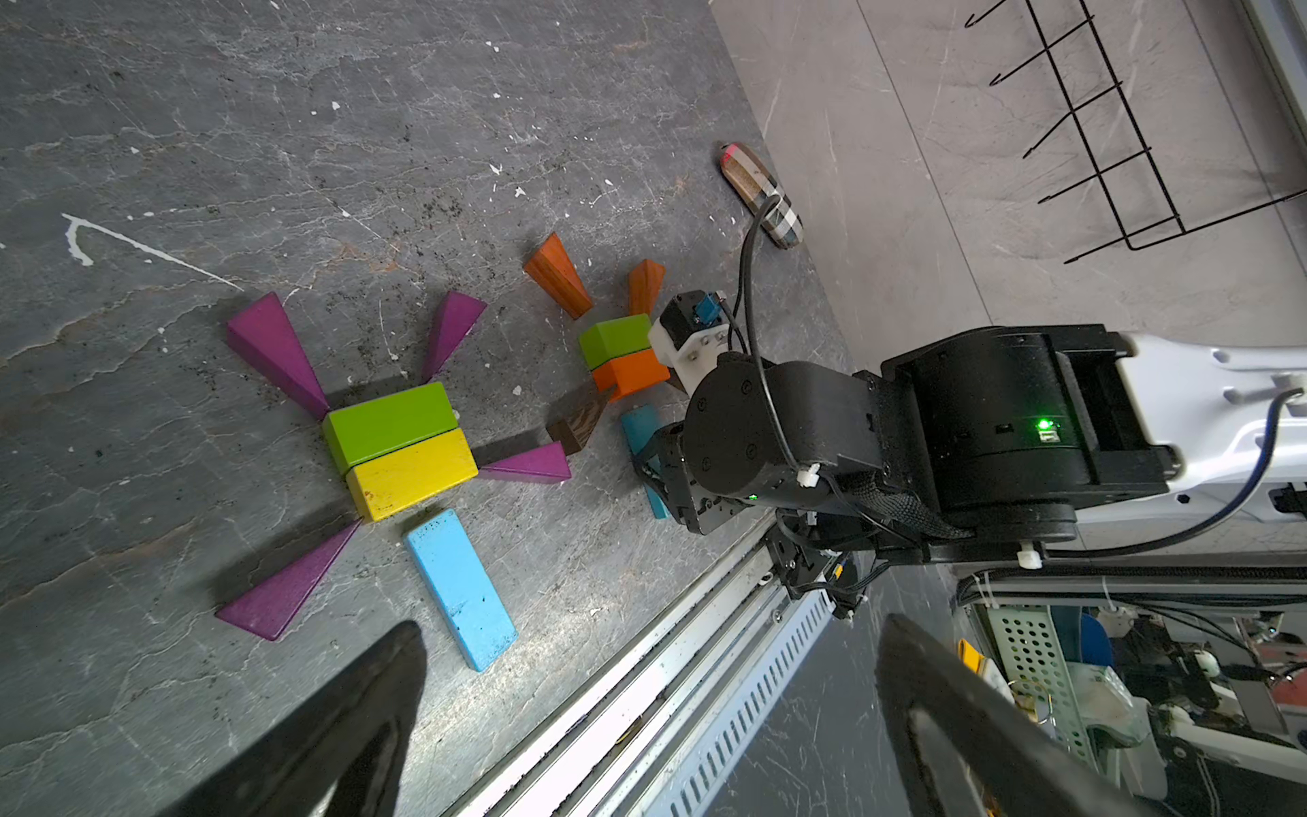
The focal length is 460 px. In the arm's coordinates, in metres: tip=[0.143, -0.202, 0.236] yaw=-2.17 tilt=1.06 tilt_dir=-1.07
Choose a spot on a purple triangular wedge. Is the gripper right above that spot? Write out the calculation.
Purple triangular wedge: at (265, 611)
Spot straight below the gripper: (398, 624)
Gap right in the image ≈ -0.061 m
Gap up in the image ≈ 0.007 m
Image right, in the arm's axes = (cos(yaw), sin(yaw)) = (cos(-2.17), sin(-2.17)) = (-0.564, -0.826)
Image up, in the arm's axes = (-sin(yaw), cos(yaw)) = (0.826, -0.564)
Move = gap right × image right + gap up × image up = -0.061 × (-0.564, -0.826) + 0.007 × (0.826, -0.564) = (0.040, 0.046) m
Goal = tip + move = (0.143, -0.202) + (0.040, 0.046) = (0.183, -0.156) m
Length of the move = √(0.040² + 0.046²) = 0.061 m
Lined up (within 0.02 m)? 0.061 ≥ 0.02, so no
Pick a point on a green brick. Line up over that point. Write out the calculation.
Green brick: at (369, 429)
Spot straight below the gripper: (398, 624)
Gap right in the image ≈ -0.040 m
Gap up in the image ≈ 0.089 m
Image right, in the arm's axes = (cos(yaw), sin(yaw)) = (cos(-2.17), sin(-2.17)) = (-0.564, -0.826)
Image up, in the arm's axes = (-sin(yaw), cos(yaw)) = (0.826, -0.564)
Move = gap right × image right + gap up × image up = -0.040 × (-0.564, -0.826) + 0.089 × (0.826, -0.564) = (0.096, -0.017) m
Goal = tip + move = (0.143, -0.202) + (0.096, -0.017) = (0.239, -0.219) m
Length of the move = √(0.096² + (-0.017)²) = 0.097 m
Lined up before the move (within 0.02 m)? 0.097 ≥ 0.02, so no
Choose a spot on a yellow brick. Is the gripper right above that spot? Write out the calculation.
Yellow brick: at (424, 469)
Spot straight below the gripper: (398, 624)
Gap right in the image ≈ -0.010 m (measured in the arm's xy plane; from this camera angle, the point appears right of the landing spot)
Gap up in the image ≈ 0.075 m
Image right, in the arm's axes = (cos(yaw), sin(yaw)) = (cos(-2.17), sin(-2.17)) = (-0.564, -0.826)
Image up, in the arm's axes = (-sin(yaw), cos(yaw)) = (0.826, -0.564)
Move = gap right × image right + gap up × image up = -0.010 × (-0.564, -0.826) + 0.075 × (0.826, -0.564) = (0.068, -0.034) m
Goal = tip + move = (0.143, -0.202) + (0.068, -0.034) = (0.211, -0.236) m
Length of the move = √(0.068² + (-0.034)²) = 0.076 m
Lined up (within 0.02 m)? 0.076 ≥ 0.02, so no
